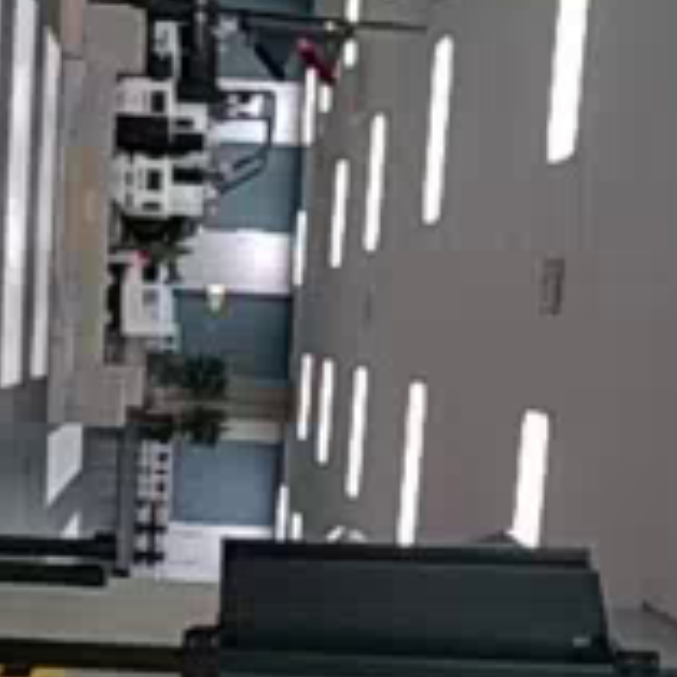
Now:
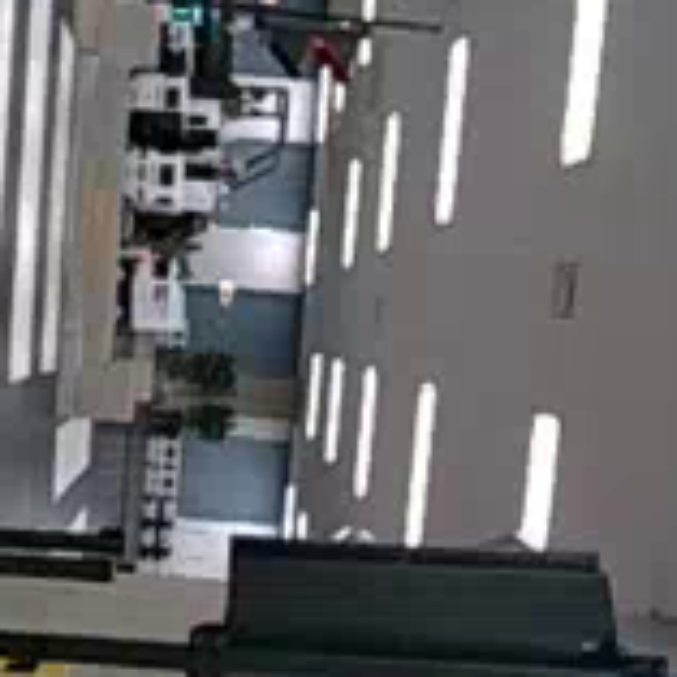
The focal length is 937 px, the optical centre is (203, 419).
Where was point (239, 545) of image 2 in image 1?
[231, 547]
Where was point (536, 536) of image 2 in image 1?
[528, 533]
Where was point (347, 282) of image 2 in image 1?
[336, 283]
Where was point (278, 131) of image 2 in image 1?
[264, 133]
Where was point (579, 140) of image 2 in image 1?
[564, 137]
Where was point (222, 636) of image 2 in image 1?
[215, 638]
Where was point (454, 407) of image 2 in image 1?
[445, 406]
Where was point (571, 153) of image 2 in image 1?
[556, 150]
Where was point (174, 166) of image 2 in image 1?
[162, 170]
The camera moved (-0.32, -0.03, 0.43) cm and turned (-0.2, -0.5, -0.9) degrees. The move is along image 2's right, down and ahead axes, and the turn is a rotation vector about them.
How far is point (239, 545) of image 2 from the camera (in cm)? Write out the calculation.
In image 1: (231, 547)
Lens distortion: small
Without the rotation = (231, 547) rotated by (0.2, 0.5, 0.9) degrees = (237, 544)
Parallax in x = 237 − 239 = -2 px, too small to triangulate
Depth ≈ 176.3 cm
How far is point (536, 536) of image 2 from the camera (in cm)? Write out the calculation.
In image 1: (528, 533)
Lens distortion: small
Without the rotation = (528, 533) rotated by (0.2, 0.5, 0.9) degrees = (535, 535)
Parallax in x = 535 − 536 = -1 px, too small to triangulate
Depth ≈ 443.0 cm
